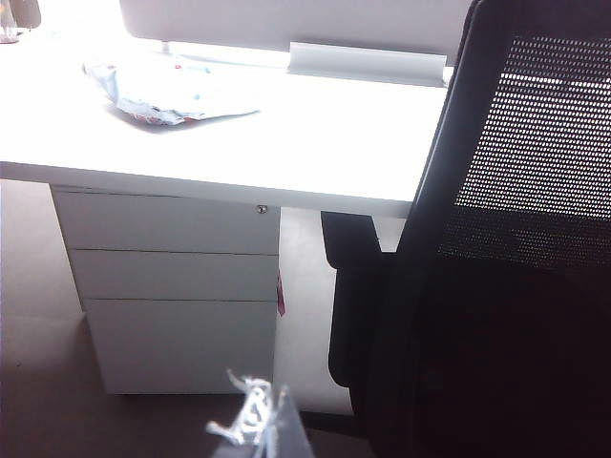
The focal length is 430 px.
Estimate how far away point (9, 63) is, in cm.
88.3
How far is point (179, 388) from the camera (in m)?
1.033
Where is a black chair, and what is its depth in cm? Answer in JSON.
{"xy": [507, 286], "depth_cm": 49.5}
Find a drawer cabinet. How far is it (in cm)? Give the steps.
Location: (171, 286)
Edges: (79, 289), (276, 294)
Apparent span = sqrt((276 - 79)^2 + (294 - 289)^2) = 197 px
True span ≈ 39.8 cm
Depth = focal length * true span / apparent span = 430 * 39.8 / 197 = 86.9 cm
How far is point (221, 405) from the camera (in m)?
1.052
